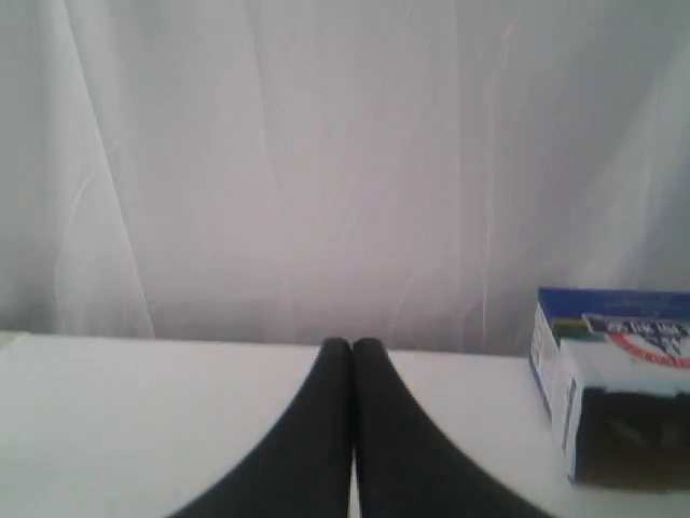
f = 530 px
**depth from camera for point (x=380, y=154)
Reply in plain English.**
In this image, the depth of point (x=380, y=154) is roughly 28.1 in.

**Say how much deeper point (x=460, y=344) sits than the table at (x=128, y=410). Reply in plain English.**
Seen from the camera, point (x=460, y=344) lies further off than the table at (x=128, y=410) by about 4.8 in.

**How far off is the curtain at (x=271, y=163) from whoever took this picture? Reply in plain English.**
The curtain at (x=271, y=163) has a depth from the camera of 29.2 in.

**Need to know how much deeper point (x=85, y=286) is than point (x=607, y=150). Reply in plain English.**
From the viewpoint, point (x=85, y=286) is farther than point (x=607, y=150) by approximately 8.5 in.

